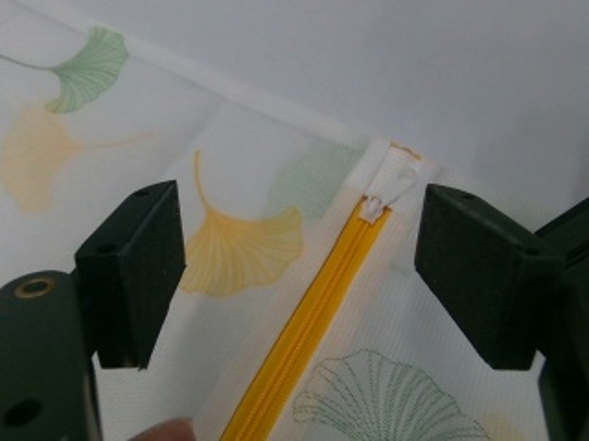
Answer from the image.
What's the distance to the orange zipper at (x=317, y=304) from the camera position? A rough figure will do. around 13 centimeters
How far into the scene is the point at (x=126, y=311), counting from the camera? A rough figure will do. around 7 centimeters
quick q: the point at (x=91, y=309) farther from cam than the point at (x=59, y=54)? Write 1 for yes and 0 for no. 0
How far is the point at (x=518, y=324) away from the orange zipper at (x=317, y=304)? A rough figure will do. around 7 centimeters
what's the gap in depth from the point at (x=164, y=219) to the point at (x=205, y=129)
A rough figure will do. around 7 centimeters
Quick one: depth of the point at (x=518, y=324)? A rough figure will do. around 8 centimeters
Quick one: depth of the point at (x=288, y=342)? A rough figure will do. around 13 centimeters
